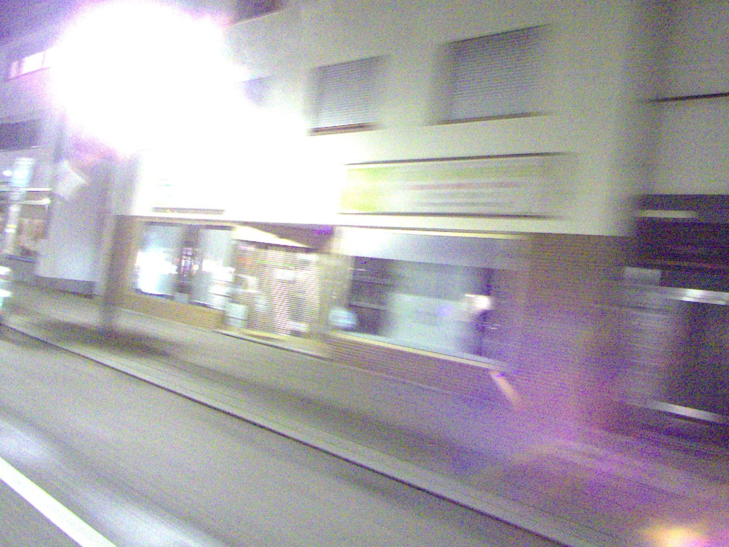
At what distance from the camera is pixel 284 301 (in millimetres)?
10055

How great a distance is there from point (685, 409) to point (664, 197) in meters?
3.83

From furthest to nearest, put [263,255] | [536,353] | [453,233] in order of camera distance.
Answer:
[263,255] → [453,233] → [536,353]

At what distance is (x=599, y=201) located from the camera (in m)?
6.18

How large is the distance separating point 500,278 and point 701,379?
222 inches

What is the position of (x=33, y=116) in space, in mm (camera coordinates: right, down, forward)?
(-12029, -5504, 17133)

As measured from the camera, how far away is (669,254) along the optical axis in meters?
7.49

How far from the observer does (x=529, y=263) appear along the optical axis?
6628 millimetres

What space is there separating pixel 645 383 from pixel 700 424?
3.29ft

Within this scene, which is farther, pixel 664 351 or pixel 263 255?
pixel 263 255

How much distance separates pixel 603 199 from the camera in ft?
20.1

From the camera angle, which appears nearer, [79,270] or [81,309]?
[81,309]

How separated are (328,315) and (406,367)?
3.11 m

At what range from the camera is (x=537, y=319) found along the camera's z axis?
21.0 ft

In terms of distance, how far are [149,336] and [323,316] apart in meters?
3.43

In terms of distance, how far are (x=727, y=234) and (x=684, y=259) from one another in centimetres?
222

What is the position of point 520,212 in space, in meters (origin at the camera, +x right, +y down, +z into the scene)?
(2.36, -0.89, 6.73)

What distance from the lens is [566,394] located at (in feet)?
19.9

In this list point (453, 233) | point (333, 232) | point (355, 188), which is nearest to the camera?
point (453, 233)

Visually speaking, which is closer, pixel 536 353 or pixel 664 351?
pixel 536 353

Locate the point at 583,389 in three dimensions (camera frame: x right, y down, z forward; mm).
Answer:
(2990, 1523, 5961)

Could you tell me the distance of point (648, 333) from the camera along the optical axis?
298 inches

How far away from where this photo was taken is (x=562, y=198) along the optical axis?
6.46 m
